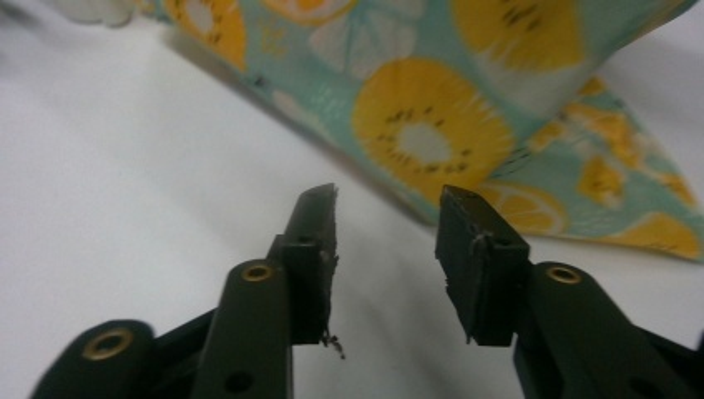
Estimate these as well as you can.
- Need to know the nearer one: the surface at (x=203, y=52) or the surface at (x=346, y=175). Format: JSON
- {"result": "surface at (x=346, y=175)"}
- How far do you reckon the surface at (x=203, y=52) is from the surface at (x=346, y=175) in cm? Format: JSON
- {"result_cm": 12.3}
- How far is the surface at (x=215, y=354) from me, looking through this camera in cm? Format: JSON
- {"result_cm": 5.1}
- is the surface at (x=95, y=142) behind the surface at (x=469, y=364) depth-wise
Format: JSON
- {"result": true}
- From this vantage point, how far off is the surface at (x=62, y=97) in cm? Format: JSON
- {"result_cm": 19.0}
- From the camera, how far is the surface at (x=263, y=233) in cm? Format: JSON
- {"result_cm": 14.9}
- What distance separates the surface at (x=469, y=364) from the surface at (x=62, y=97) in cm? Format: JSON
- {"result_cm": 23.3}
